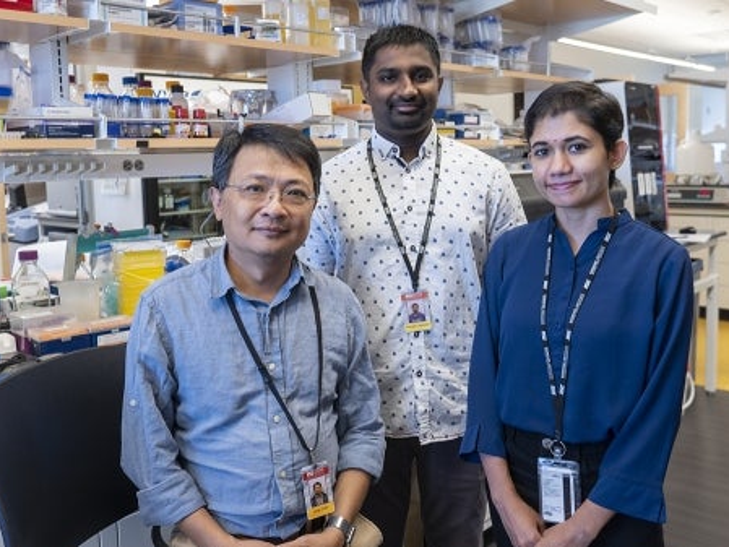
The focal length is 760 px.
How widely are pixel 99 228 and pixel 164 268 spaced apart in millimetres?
763

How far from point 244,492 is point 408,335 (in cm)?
53

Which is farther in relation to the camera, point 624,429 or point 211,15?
point 211,15

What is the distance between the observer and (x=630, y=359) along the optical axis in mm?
1287

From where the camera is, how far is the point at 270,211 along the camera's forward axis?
1.26m

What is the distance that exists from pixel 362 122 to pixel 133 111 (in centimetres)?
78

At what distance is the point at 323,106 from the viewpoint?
2.28m

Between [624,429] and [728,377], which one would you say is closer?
[624,429]

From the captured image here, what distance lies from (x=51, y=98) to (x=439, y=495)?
4.60 feet

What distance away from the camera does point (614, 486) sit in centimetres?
128

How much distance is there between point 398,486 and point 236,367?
23.8 inches

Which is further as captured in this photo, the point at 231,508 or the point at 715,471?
the point at 715,471

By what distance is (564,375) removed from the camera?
1.33 metres

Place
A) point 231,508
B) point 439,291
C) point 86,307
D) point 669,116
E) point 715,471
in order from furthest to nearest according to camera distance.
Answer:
point 669,116, point 715,471, point 86,307, point 439,291, point 231,508

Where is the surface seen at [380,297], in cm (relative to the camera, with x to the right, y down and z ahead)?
(4, 5, 167)

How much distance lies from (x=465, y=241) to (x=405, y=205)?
0.16 metres

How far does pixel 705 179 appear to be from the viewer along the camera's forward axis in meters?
6.16

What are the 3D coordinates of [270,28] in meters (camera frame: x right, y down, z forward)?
(-0.28, -0.73, 2.25)

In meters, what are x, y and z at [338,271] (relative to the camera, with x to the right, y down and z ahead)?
(-0.06, 0.00, 1.72)

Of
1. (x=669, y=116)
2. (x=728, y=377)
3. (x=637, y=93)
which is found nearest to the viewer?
(x=637, y=93)

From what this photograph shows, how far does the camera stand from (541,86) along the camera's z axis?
3468mm

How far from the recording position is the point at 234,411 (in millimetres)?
1280

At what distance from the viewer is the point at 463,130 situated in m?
2.91
